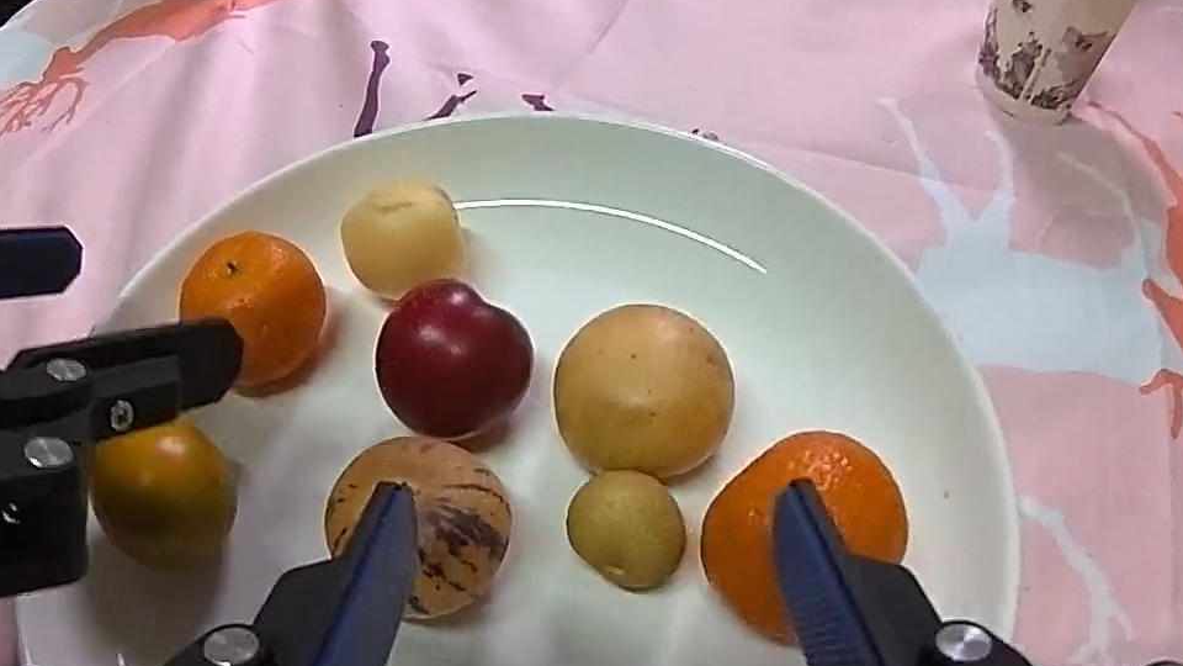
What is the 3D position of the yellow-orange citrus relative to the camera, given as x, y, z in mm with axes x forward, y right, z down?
151, -101, 44
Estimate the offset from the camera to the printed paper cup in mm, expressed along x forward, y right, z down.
260, 194, -121
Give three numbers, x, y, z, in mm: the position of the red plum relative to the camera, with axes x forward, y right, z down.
181, -35, 13
